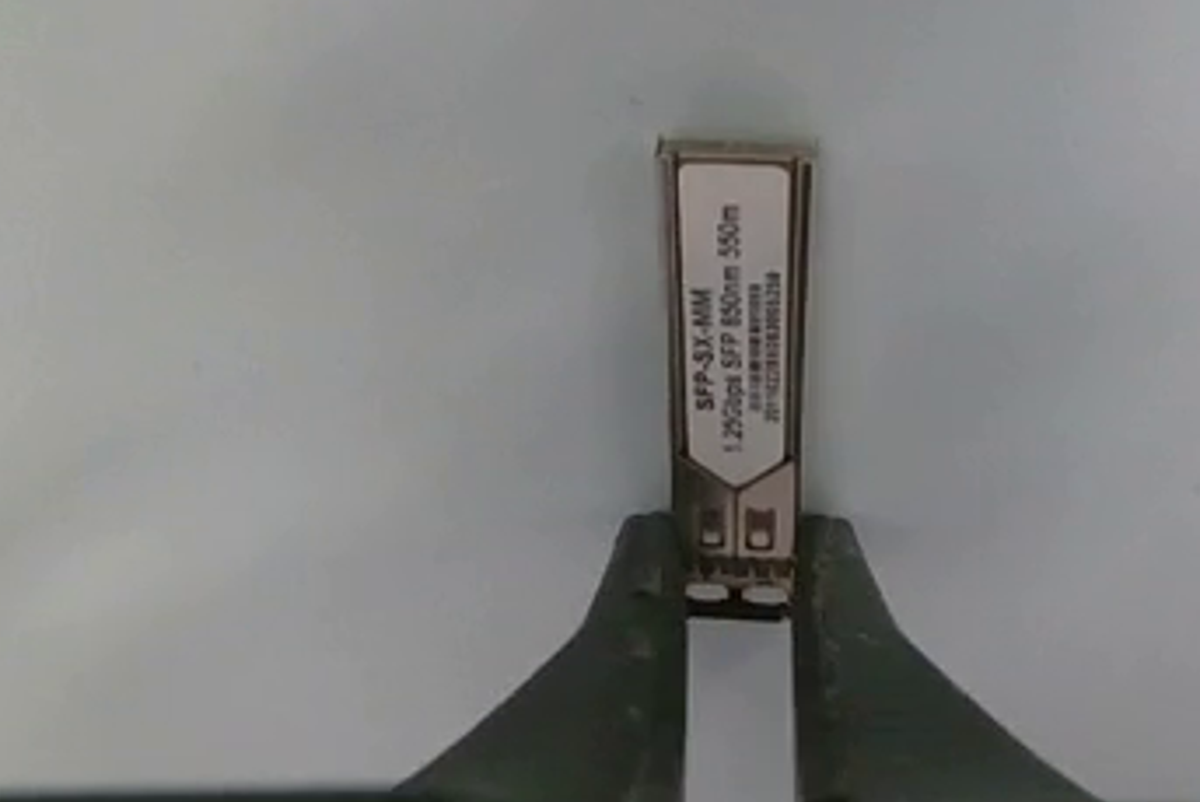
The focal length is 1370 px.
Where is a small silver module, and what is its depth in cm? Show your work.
Pixel: (736, 201)
Edges: (673, 378), (799, 378)
Apparent size = 799 − 673 = 126 px
Actual size ≈ 1.2 cm
Distance from the camera = focal length × actual size / apparent size = 1370 × 1.2 / 126 = 13.0 cm
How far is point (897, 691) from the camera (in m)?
0.096
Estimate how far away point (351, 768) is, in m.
0.183
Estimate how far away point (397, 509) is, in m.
0.152
